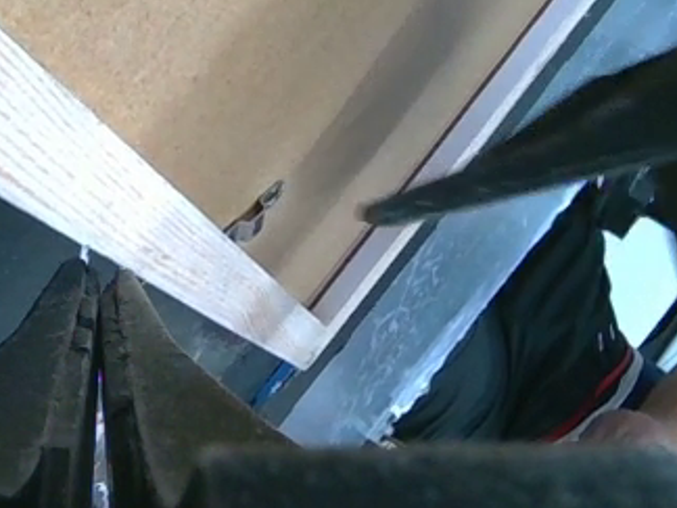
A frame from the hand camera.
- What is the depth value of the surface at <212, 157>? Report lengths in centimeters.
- It's roughly 17 centimeters from the lens.
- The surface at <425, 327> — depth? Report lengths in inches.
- Roughly 25 inches.
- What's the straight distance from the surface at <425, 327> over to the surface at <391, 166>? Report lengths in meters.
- 0.37 meters
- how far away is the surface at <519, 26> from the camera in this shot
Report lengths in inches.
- I'd say 12 inches.
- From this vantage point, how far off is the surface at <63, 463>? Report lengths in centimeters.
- Maybe 8 centimeters.
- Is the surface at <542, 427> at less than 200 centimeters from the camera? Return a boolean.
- true
